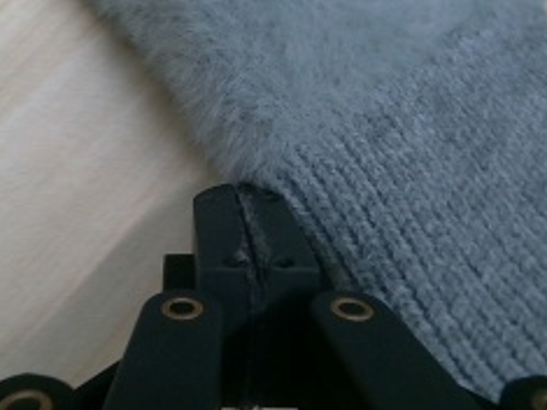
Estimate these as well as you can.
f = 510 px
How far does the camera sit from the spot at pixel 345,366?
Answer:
Roughly 6.4 cm from the viewpoint.
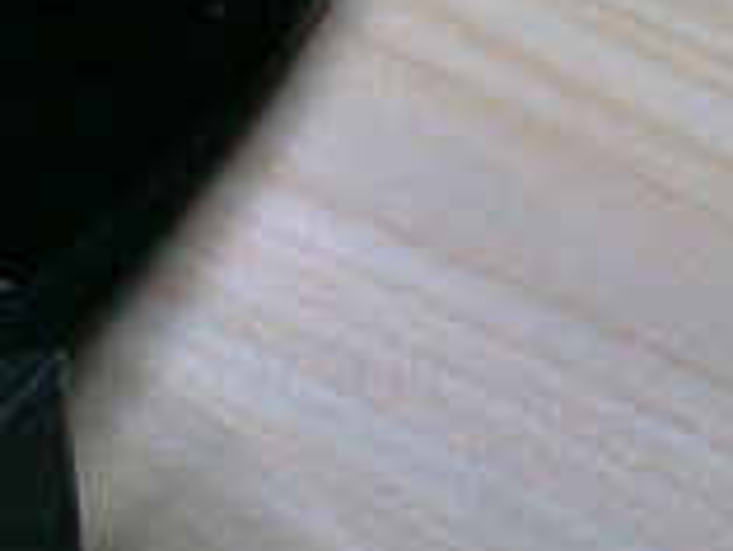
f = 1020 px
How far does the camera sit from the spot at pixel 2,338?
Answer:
Roughly 9.9 cm from the viewpoint.
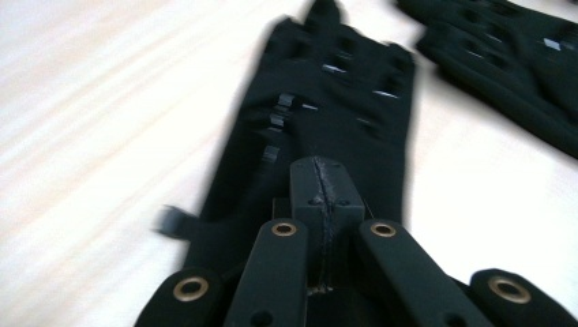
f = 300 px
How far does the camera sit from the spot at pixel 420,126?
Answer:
Roughly 16.8 cm from the viewpoint.
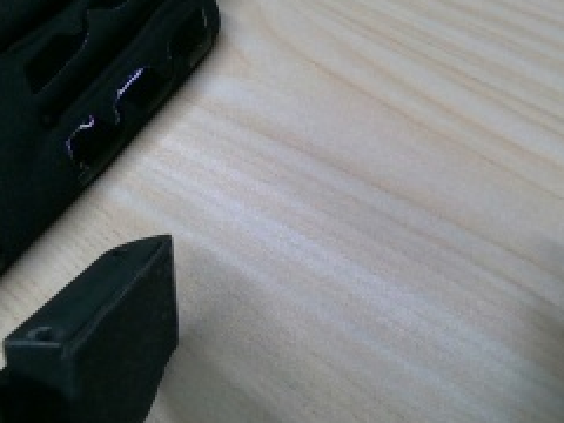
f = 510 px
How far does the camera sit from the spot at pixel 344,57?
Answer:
Roughly 14.4 cm from the viewpoint.
